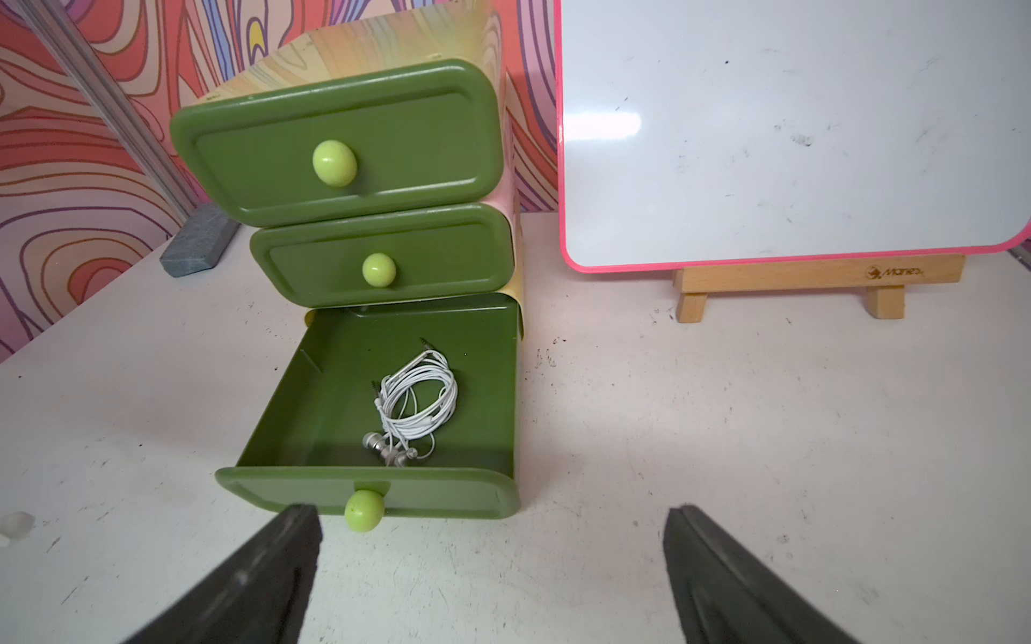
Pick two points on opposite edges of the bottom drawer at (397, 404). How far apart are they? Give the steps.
Real size ≈ 20.4 cm
Opposite edges: (268, 403), (516, 406)
Size in the image = √((516 - 268)² + (406 - 403)²) = 248 px
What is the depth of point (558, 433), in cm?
28.7
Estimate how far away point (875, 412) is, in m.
0.262
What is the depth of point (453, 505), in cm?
24.0
